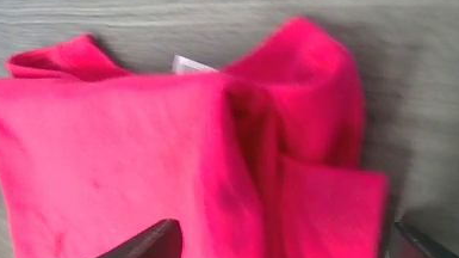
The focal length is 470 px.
Input: Can you tell if the salmon-pink cloth t-shirt at pixel <240, 152> is to the left of your hand?
Output: Yep
Input: In this photo, is the gripper on the left or the right side of the small white label at pixel <183, 65>?
Output: right
Input: The salmon-pink cloth t-shirt at pixel <240, 152> stays where it is. Does the small white label at pixel <183, 65> need to move up or down in the image to get there?
Output: down
